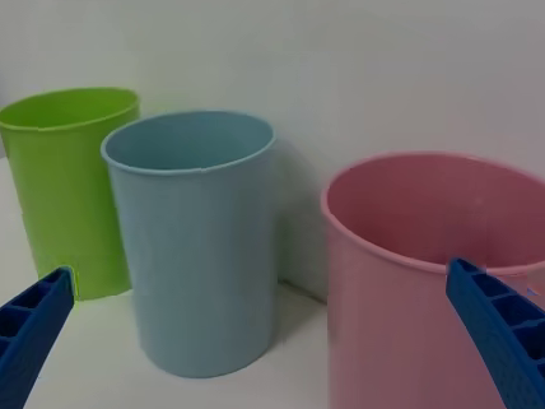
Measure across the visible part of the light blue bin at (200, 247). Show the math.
Physical span ≈ 26.8 cm
Edge pixels: (183, 112), (235, 371)
Span in the image = sqrt((235 - 183)^2 + (371 - 112)^2) = 264 px
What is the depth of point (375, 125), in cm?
46.4
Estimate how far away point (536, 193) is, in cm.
35.6
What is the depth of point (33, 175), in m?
0.547
